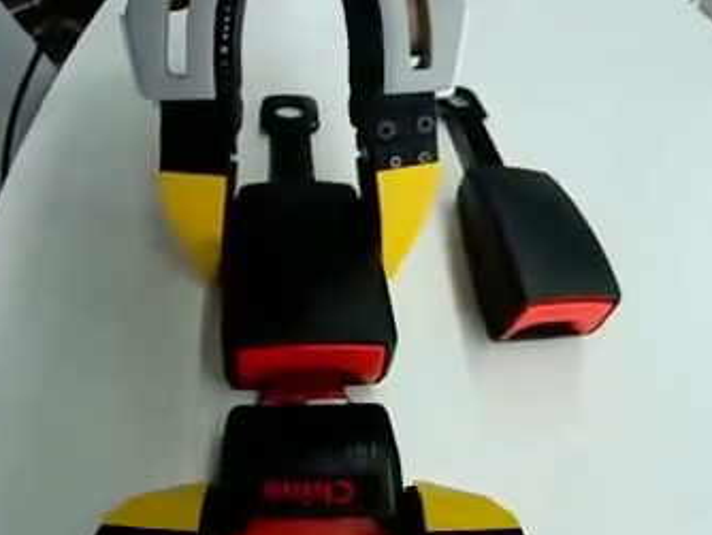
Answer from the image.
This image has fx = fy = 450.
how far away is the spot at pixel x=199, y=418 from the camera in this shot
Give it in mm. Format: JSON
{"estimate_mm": 139}

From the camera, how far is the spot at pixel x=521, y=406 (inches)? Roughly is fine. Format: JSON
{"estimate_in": 6}

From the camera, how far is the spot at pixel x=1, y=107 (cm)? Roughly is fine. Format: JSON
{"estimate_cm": 20}

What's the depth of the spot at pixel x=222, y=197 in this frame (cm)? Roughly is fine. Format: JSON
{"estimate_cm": 14}

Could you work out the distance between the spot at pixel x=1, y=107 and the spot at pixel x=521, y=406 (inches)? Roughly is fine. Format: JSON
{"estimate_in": 13}

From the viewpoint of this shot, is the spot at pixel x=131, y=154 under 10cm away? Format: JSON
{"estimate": false}

